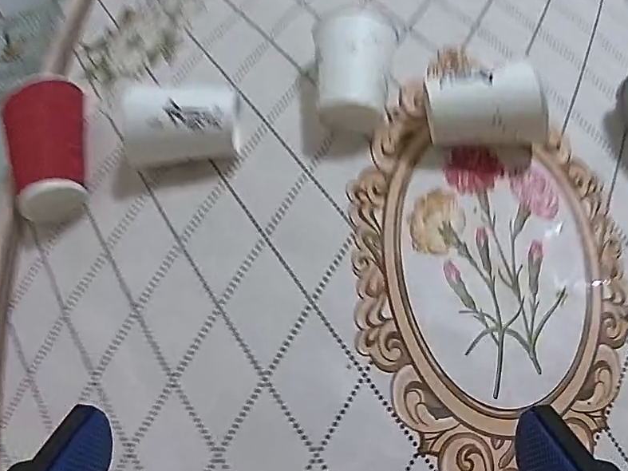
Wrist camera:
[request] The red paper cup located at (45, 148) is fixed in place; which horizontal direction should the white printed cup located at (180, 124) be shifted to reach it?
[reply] left
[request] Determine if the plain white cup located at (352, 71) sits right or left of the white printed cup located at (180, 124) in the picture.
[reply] right
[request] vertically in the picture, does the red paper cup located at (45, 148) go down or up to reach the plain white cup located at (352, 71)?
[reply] up
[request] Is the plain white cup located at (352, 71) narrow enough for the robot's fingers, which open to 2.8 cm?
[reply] nope
